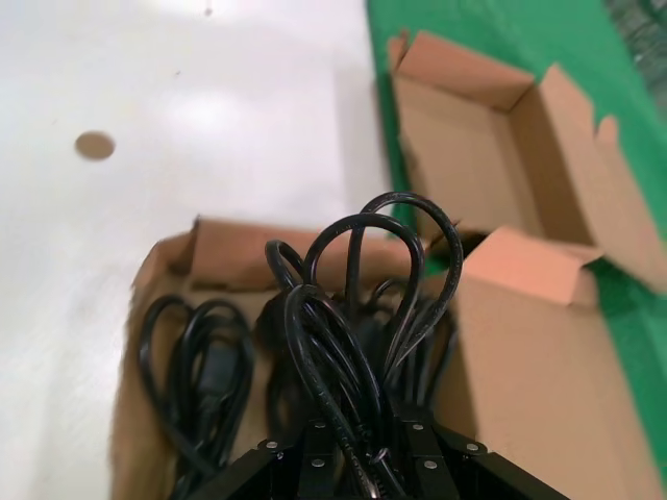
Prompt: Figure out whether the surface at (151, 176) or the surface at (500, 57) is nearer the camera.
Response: Of the surface at (500, 57) and the surface at (151, 176), the lower depth value goes to the surface at (151, 176).

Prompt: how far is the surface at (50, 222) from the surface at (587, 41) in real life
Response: The distance separating the surface at (587, 41) and the surface at (50, 222) is roughly 89.8 cm.

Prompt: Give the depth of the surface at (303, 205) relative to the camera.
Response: The distance between the camera and the surface at (303, 205) comes out to 35.8 cm.

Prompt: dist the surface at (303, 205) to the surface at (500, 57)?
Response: As the crow flies, the surface at (303, 205) to the surface at (500, 57) is 43.6 cm.

